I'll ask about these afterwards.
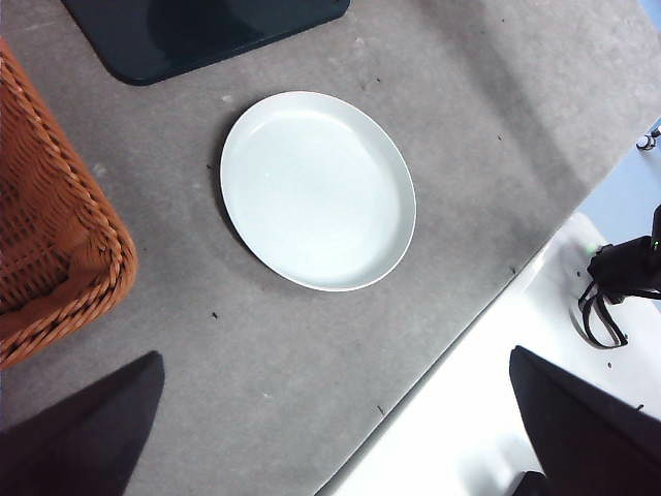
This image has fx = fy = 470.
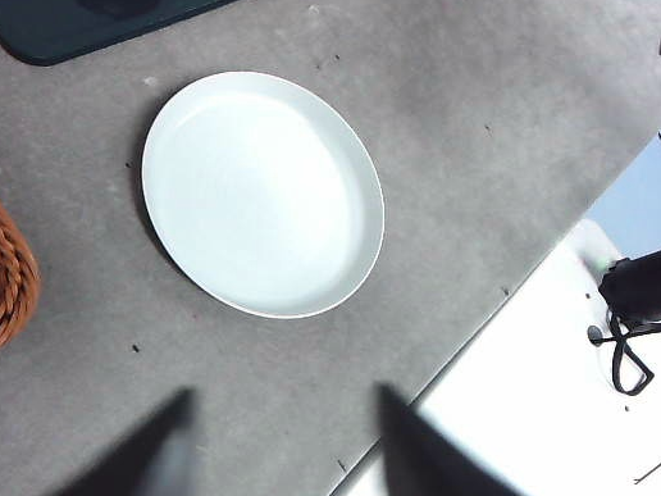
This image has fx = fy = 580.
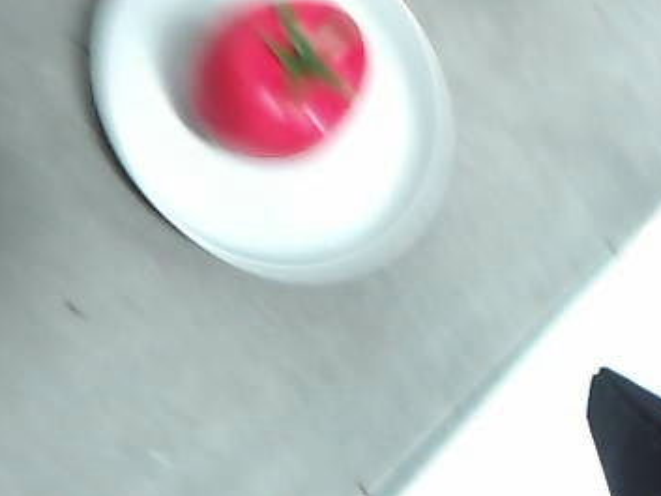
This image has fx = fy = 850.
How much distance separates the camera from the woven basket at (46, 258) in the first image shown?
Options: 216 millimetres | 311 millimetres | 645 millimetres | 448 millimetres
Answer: 311 millimetres
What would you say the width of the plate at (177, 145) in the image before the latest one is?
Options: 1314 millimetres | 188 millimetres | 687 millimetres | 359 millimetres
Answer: 188 millimetres
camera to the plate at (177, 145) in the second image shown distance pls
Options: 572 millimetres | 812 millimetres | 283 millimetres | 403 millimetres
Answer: 403 millimetres
